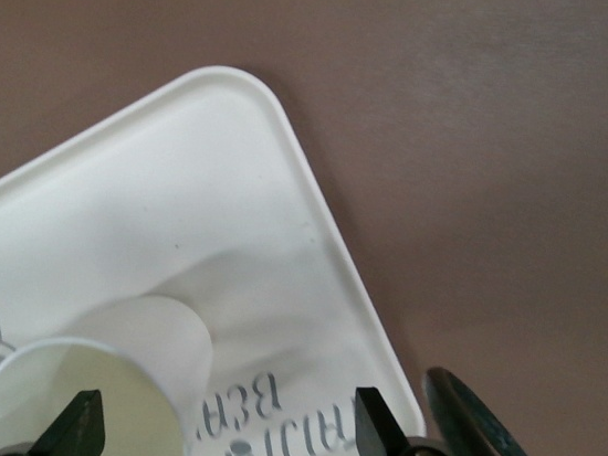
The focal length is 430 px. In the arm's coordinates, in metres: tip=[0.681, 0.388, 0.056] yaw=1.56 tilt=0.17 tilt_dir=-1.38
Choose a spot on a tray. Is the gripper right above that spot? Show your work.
Tray: at (186, 199)
Going straight down, the gripper lands at: (253, 339)
Gap right in the picture ≈ -0.031 m
Gap up in the picture ≈ 0.073 m
Picture right, in the arm's axes = (cos(yaw), sin(yaw)) = (cos(1.56), sin(1.56)) = (0.011, 1.000)
Picture up, in the arm's axes = (-sin(yaw), cos(yaw)) = (-1.000, 0.011)
Move = gap right × picture right + gap up × picture up = -0.031 × (0.011, 1.000) + 0.073 × (-1.000, 0.011) = (-0.073, -0.030) m
New position = tip + move = (0.681, 0.388) + (-0.073, -0.030) = (0.608, 0.358) m
Distance to move = √((-0.073)² + (-0.030)²) = 0.079 m
Lined up (within 0.02 m)? 0.079 ≥ 0.02, so no
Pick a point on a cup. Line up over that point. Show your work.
Cup: at (142, 350)
Going straight down, the gripper lands at: (253, 339)
Gap right in the picture ≈ -0.029 m
Gap up in the picture ≈ 0.021 m (as if seen from straight overhead; perspective puts the point's pixel below the landing spot)
Picture right, in the arm's axes = (cos(yaw), sin(yaw)) = (cos(1.56), sin(1.56)) = (0.011, 1.000)
Picture up, in the arm's axes = (-sin(yaw), cos(yaw)) = (-1.000, 0.011)
Move = gap right × picture right + gap up × picture up = -0.029 × (0.011, 1.000) + 0.021 × (-1.000, 0.011) = (-0.021, -0.029) m
New position = tip + move = (0.681, 0.388) + (-0.021, -0.029) = (0.660, 0.359) m
Distance to move = √((-0.021)² + (-0.029)²) = 0.036 m
Lined up already (within 0.02 m)? 0.036 ≥ 0.02, so no
